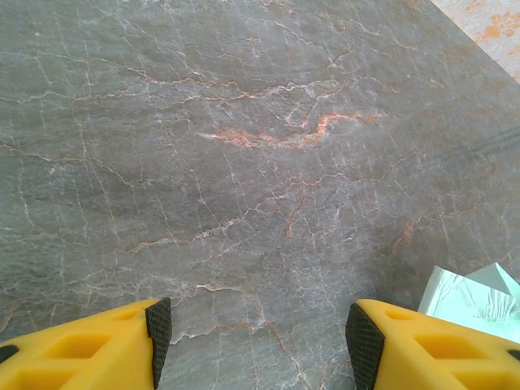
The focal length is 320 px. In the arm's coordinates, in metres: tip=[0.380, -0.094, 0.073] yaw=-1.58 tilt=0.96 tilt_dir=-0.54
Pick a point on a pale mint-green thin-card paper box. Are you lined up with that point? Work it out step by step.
Pale mint-green thin-card paper box: at (481, 301)
Where the gripper would land if it went straight down: (178, 311)
Gap right in the image ≈ 0.157 m
Gap up in the image ≈ 0.004 m
Image right, in the arm's axes = (cos(yaw), sin(yaw)) = (cos(-1.58), sin(-1.58)) = (-0.009, -1.000)
Image up, in the arm's axes = (-sin(yaw), cos(yaw)) = (1.000, -0.009)
Move = gap right × image right + gap up × image up = 0.157 × (-0.009, -1.000) + 0.004 × (1.000, -0.009) = (0.003, -0.157) m
Goal = tip + move = (0.380, -0.094) + (0.003, -0.157) = (0.383, -0.251) m
Distance to move = √(0.003² + (-0.157)²) = 0.157 m
Lined up (within 0.02 m)? 0.157 ≥ 0.02, so no
